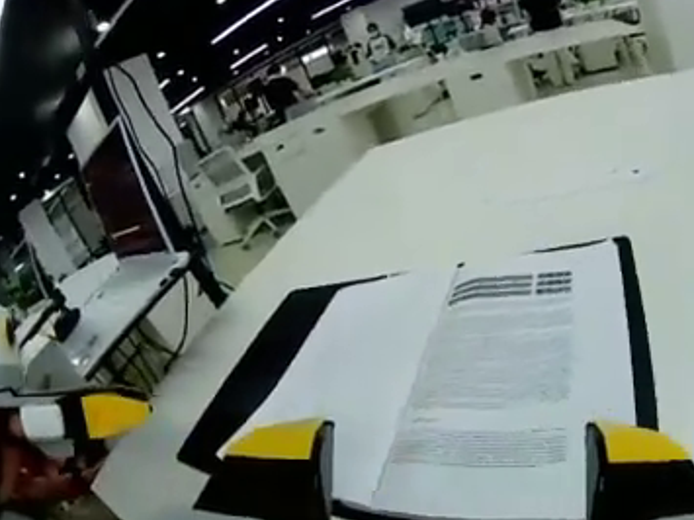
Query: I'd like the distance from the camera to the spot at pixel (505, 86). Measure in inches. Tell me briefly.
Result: The spot at pixel (505, 86) has a depth from the camera of 83.1in.
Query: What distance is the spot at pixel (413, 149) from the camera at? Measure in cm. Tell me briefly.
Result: From the lens, the spot at pixel (413, 149) is about 105.7cm away.
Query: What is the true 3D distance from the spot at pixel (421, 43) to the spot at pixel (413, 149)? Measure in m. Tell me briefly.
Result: The spot at pixel (421, 43) and the spot at pixel (413, 149) are 5.107m apart.
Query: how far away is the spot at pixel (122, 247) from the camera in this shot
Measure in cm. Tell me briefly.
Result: Seen from the camera, the spot at pixel (122, 247) lies at a depth of 77.3cm.
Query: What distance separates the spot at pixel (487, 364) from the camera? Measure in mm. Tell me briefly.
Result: The camera sees the spot at pixel (487, 364) at a depth of 322mm.
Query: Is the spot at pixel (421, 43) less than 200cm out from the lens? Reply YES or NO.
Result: NO
